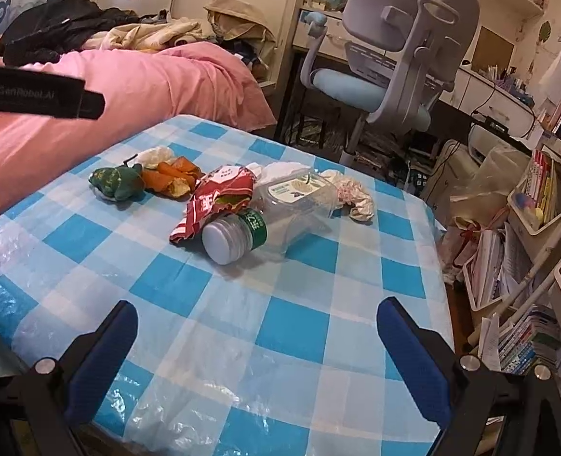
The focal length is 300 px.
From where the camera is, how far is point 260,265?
0.934ft

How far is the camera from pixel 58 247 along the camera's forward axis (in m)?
0.22

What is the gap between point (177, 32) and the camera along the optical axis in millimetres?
781

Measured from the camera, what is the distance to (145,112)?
465 millimetres

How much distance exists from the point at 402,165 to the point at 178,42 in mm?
1273

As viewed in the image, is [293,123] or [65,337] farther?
[293,123]

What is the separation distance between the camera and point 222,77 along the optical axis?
2.397 feet

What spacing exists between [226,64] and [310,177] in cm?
62.8

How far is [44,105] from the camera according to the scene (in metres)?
0.09

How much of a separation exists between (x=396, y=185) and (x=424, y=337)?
1.61 metres

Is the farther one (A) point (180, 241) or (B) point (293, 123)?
(B) point (293, 123)

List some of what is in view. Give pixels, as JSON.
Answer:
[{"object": "clear plastic bottle", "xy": [281, 215]}]

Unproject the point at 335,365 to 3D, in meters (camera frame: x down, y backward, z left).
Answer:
(0.108, -0.214, -0.045)

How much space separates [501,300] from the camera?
2.270 ft

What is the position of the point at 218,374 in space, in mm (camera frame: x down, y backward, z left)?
(102, -185, 41)

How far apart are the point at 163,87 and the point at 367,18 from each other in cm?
54.8

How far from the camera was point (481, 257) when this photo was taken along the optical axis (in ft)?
2.73
